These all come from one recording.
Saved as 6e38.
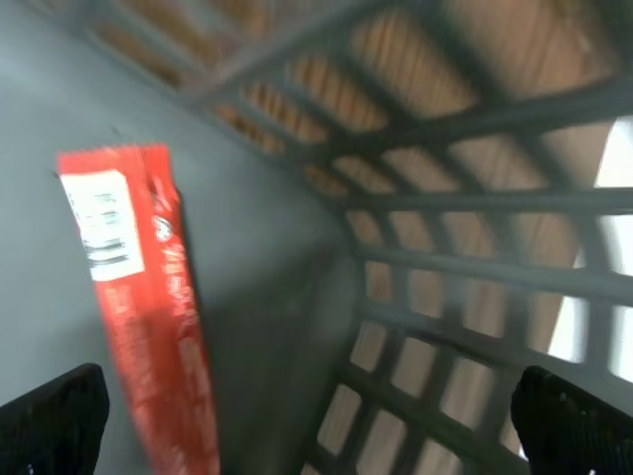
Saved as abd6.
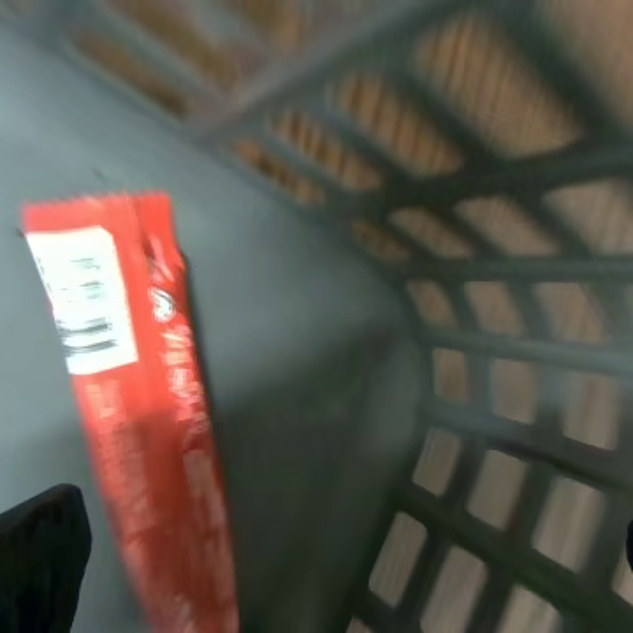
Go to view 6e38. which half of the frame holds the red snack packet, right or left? Left.
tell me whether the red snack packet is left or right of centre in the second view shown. Left.
